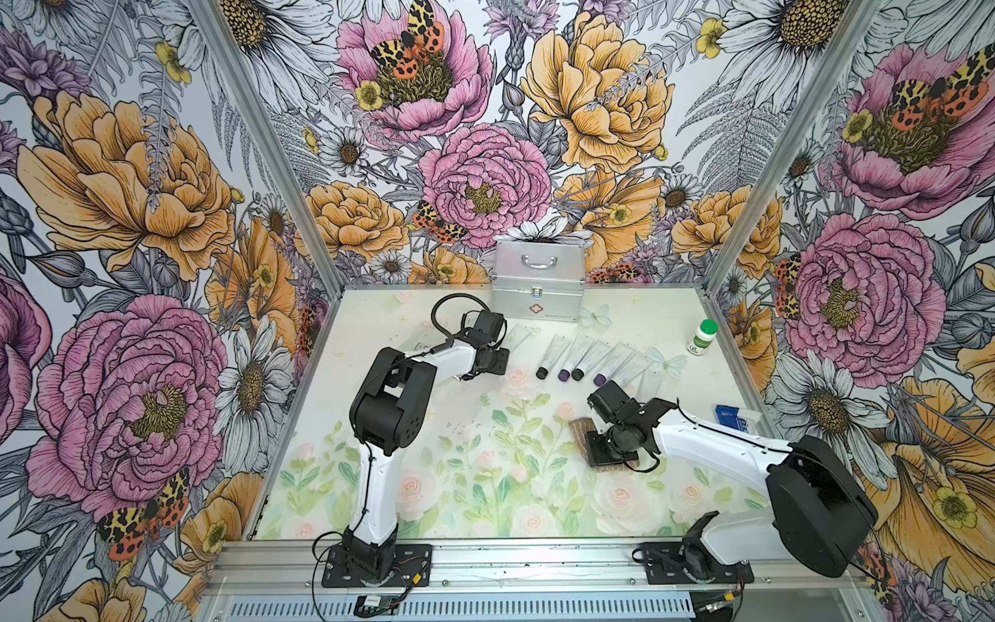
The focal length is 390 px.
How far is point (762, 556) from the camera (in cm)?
54.9
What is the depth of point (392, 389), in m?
0.615
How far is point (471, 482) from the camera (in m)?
0.857
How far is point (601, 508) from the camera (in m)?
0.824
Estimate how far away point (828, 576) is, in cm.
43.7
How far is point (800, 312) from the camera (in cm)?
90.6
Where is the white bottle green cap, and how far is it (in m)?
(699, 343), 1.034 m
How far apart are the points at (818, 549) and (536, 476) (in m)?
0.525
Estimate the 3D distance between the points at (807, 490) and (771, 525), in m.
0.089
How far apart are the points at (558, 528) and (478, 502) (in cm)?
17.4
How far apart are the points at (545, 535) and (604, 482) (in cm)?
17.2
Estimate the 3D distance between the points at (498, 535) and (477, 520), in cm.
5.1
